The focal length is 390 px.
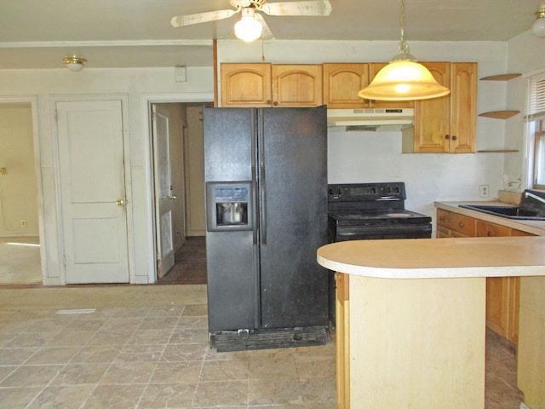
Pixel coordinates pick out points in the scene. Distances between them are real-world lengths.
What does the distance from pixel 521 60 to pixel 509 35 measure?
24 cm

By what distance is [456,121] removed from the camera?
3312 millimetres

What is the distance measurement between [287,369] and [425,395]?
3.21 feet

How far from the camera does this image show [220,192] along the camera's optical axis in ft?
8.95

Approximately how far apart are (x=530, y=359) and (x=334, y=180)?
78.4 inches

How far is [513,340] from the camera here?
2539 mm

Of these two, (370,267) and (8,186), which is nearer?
(370,267)

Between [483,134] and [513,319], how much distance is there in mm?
1753

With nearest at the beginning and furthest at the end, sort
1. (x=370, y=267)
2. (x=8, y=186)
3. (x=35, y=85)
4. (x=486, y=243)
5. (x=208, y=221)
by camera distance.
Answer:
(x=370, y=267)
(x=486, y=243)
(x=208, y=221)
(x=35, y=85)
(x=8, y=186)

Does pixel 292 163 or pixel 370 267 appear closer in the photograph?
pixel 370 267

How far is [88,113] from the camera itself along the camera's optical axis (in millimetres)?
4219

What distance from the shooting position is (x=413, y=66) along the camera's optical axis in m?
1.89

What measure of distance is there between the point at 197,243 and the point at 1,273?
2711 millimetres

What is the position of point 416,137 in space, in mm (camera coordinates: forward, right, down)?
(3283, 1205, -558)

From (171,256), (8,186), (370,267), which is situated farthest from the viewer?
(8,186)

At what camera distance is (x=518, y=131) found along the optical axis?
337 cm

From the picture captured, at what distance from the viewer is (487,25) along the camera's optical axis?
3.08 m

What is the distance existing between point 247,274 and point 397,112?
173cm

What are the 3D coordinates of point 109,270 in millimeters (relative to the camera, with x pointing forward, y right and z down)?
(4352, -1804, 730)

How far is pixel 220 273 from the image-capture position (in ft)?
9.14

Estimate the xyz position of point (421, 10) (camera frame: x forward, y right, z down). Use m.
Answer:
(2.79, 1.05, -1.37)

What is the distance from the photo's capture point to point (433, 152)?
11.1ft

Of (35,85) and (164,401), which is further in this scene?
(35,85)
